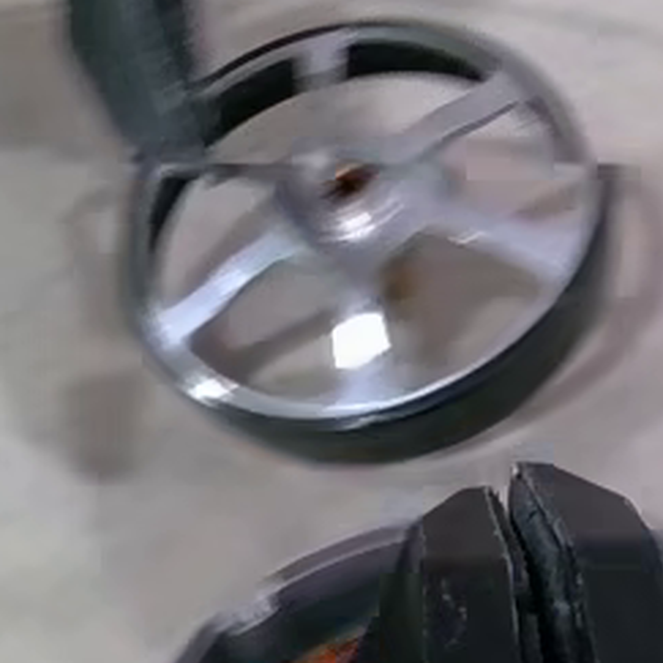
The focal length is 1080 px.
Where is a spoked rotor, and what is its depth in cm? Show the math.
Position in the image: (372, 263)
Edges: (129, 230), (603, 251)
Apparent size = √((603 − 129)² + (251 − 230)²) = 474 px
Physical size ≈ 8.3 cm
Distance = focal length × physical size / apparent size = 1080 × 8.3 / 474 = 18.9 cm
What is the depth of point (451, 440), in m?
0.17
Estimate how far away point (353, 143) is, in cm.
17.8
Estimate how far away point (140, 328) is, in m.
0.18
